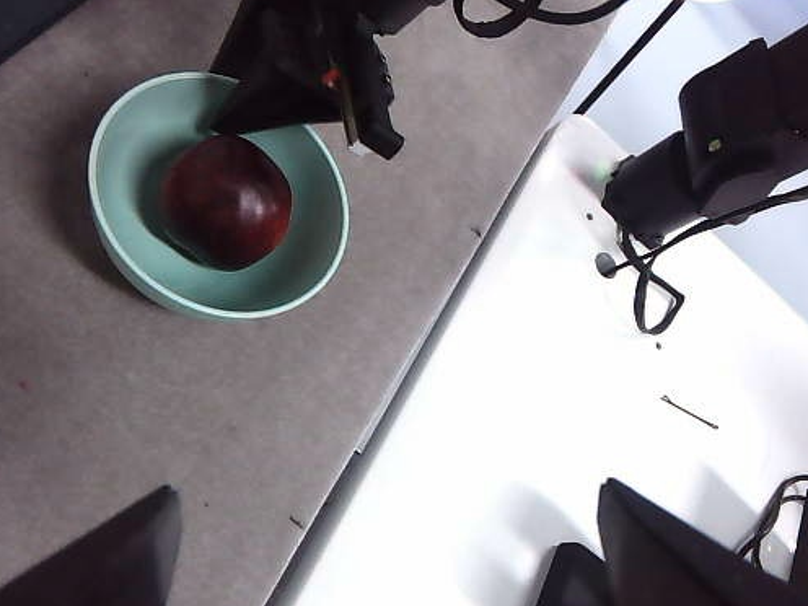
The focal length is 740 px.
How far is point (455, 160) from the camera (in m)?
0.489
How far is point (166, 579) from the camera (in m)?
0.116
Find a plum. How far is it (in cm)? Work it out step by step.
Location: (227, 201)
Opposite edges: (179, 156), (274, 250)
Size in pixels = √((274 - 179)² + (250 - 156)²) = 134 px
True size ≈ 6.1 cm
Distance from the camera = focal length · true size / size in pixels = 740 · 6.1 / 134 = 33.7 cm
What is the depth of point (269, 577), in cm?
35.5
